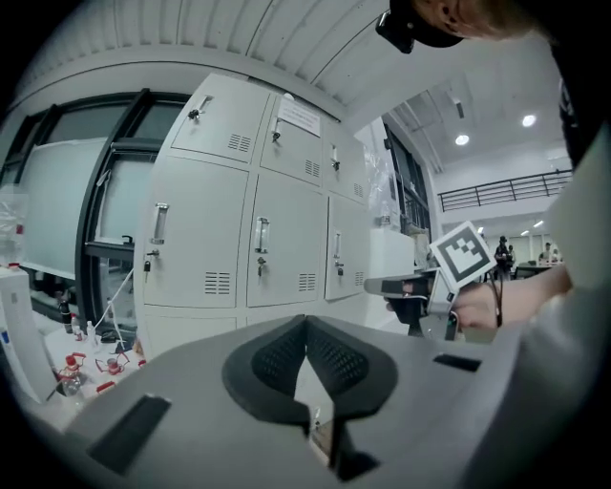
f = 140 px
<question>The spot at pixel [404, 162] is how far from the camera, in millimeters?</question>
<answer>I'd say 3458 mm.</answer>
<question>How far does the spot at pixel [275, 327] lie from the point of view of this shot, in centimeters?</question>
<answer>Looks like 8.7 cm.</answer>
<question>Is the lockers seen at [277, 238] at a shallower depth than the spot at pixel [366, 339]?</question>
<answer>nope</answer>
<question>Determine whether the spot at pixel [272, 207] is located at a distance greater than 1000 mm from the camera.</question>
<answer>nope</answer>
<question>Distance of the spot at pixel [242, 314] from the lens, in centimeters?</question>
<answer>Around 38.5 cm.</answer>
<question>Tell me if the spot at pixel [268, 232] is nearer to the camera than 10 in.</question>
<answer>nope</answer>
